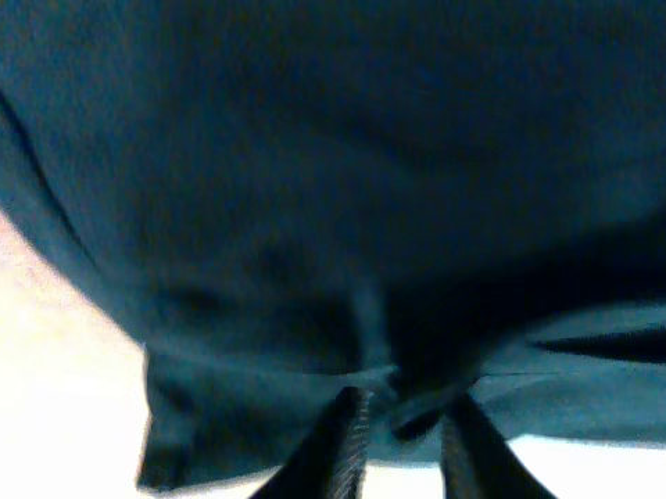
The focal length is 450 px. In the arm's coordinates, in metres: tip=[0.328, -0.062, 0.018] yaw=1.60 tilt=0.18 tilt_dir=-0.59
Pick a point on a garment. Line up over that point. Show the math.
Garment: at (429, 203)
Going straight down, the gripper lands at: (401, 331)
Gap right in the image ≈ 0.004 m
Gap up in the image ≈ 0.035 m
Image right, in the arm's axes = (cos(yaw), sin(yaw)) = (cos(1.60), sin(1.60)) = (-0.029, 1.000)
Image up, in the arm's axes = (-sin(yaw), cos(yaw)) = (-1.000, -0.029)
Move = gap right × image right + gap up × image up = 0.004 × (-0.029, 1.000) + 0.035 × (-1.000, -0.029) = (-0.035, 0.003) m
New position = tip + move = (0.328, -0.062) + (-0.035, 0.003) = (0.293, -0.059) m
Distance to move = √((-0.035)² + 0.003²) = 0.035 m
Lined up already (within 0.02 m)? 0.035 ≥ 0.02, so no
